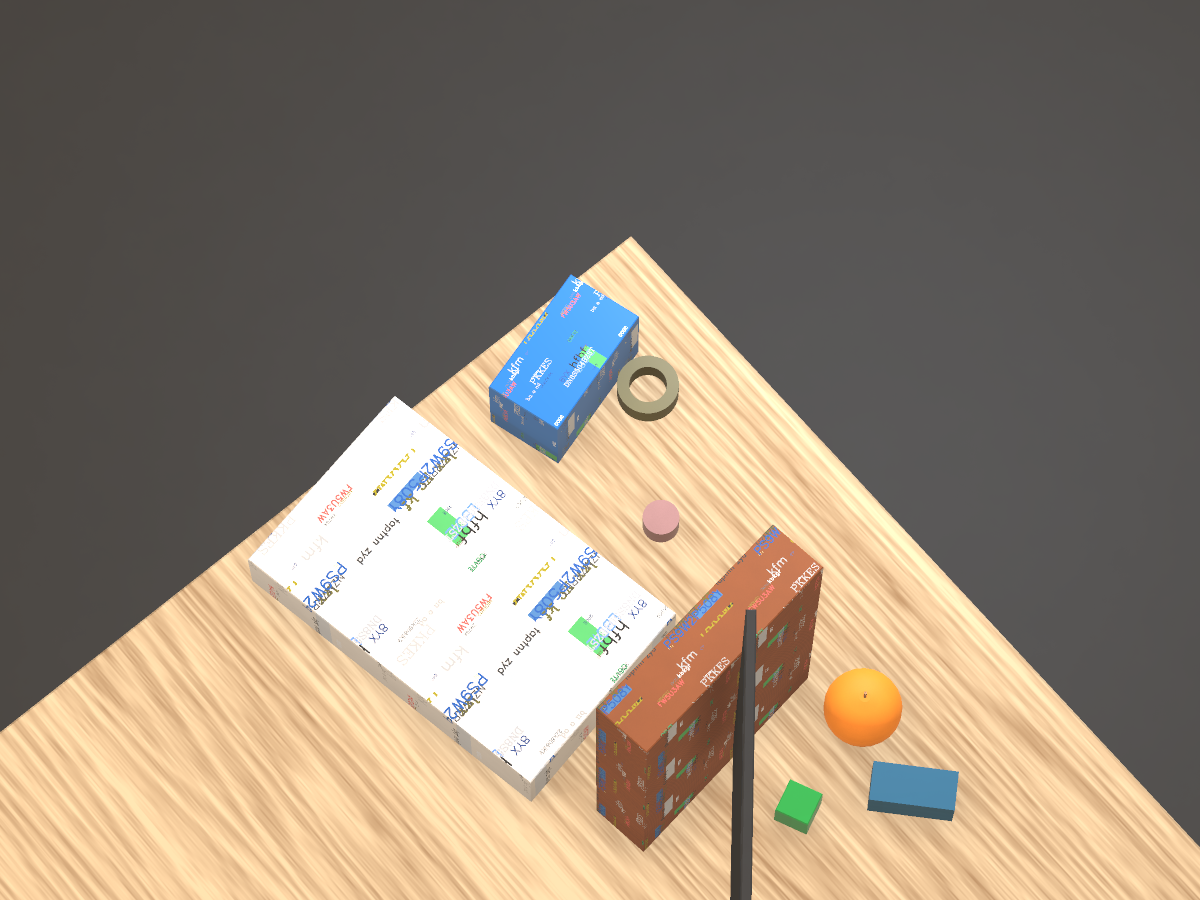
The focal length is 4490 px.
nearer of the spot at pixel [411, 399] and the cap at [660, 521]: The cap at [660, 521]
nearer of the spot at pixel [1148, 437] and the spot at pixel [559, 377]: The spot at pixel [559, 377]
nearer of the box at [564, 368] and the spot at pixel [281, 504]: The box at [564, 368]
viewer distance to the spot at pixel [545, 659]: 3.67 m
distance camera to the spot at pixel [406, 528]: 3.71 m
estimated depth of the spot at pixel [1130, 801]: 3.69 m
